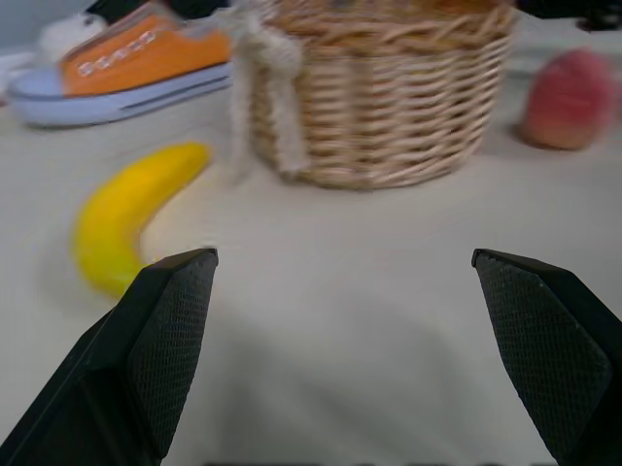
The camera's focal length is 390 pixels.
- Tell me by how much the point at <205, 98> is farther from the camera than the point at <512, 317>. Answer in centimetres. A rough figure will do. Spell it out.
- Thirty-four centimetres
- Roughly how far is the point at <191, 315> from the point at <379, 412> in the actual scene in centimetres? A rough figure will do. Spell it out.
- Nine centimetres
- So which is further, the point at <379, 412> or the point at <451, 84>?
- The point at <451, 84>
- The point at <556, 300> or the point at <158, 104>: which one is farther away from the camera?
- The point at <158, 104>
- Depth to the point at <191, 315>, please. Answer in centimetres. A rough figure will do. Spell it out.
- Nine centimetres
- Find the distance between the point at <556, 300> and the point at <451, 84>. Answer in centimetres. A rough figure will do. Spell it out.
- Nineteen centimetres
